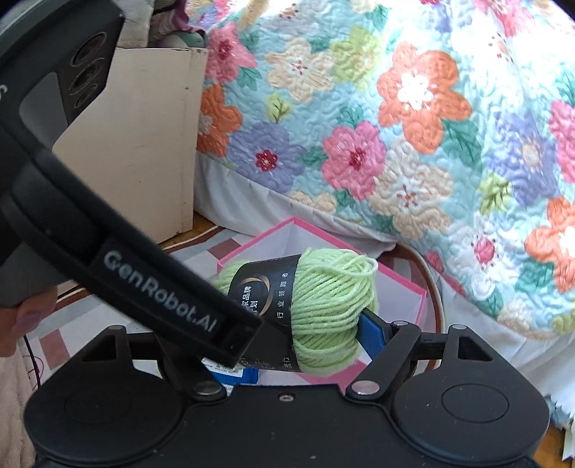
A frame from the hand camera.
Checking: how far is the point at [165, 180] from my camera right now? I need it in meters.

~0.458 meters.

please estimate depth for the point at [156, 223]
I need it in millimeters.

~492 millimeters.

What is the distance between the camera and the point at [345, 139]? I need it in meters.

~0.492 meters.

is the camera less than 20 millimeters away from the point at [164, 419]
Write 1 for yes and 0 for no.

0

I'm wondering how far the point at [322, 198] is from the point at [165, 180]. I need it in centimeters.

~31.6 centimeters.

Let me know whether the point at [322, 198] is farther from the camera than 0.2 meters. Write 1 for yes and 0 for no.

1

